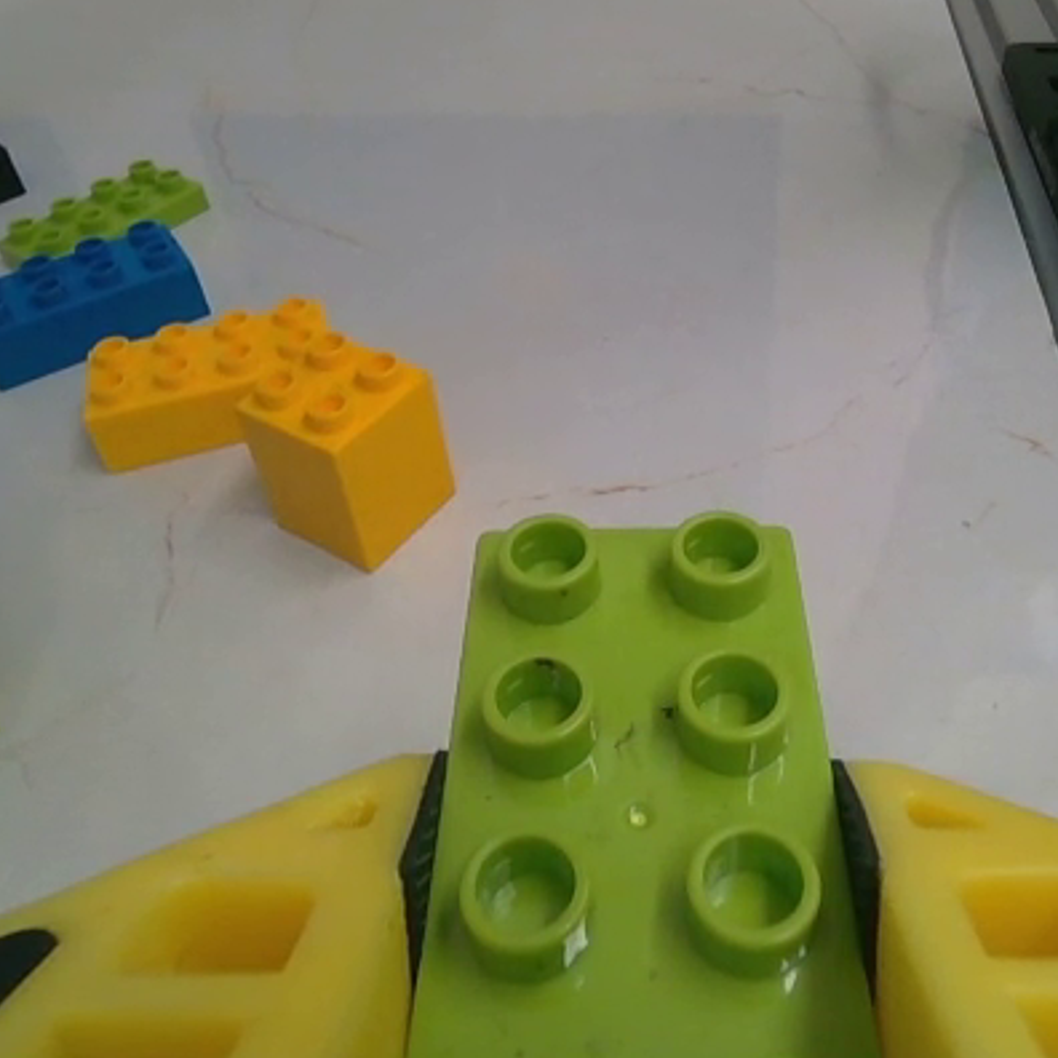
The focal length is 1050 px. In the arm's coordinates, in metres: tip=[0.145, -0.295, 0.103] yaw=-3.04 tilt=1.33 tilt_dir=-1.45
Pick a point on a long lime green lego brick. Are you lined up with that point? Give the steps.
Long lime green lego brick: pixel (639, 899)
Going straight down, the gripper lands at: (649, 822)
Gap right in the picture ~ 0.000 m
Gap up in the picture ~ -0.013 m
Picture right, in the arm's axes = (cos(yaw), sin(yaw)) = (cos(-3.04), sin(-3.04)) = (-0.995, -0.101)
Picture up, in the arm's axes = (-sin(yaw), cos(yaw)) = (0.101, -0.995)
Move = gap right * picture right + gap up * picture up = 0.000 * (-0.995, -0.101) + (-0.013) * (0.101, -0.995) = (-0.001, 0.013) m
Goal = tip + move = (0.145, -0.295) + (-0.001, 0.013) = (0.144, -0.282) m
Distance to move = sqrt((-0.001)**2 + 0.013**2) = 0.013 m
Lined up (within 0.02 m)? 0.013 < 0.02, so yes
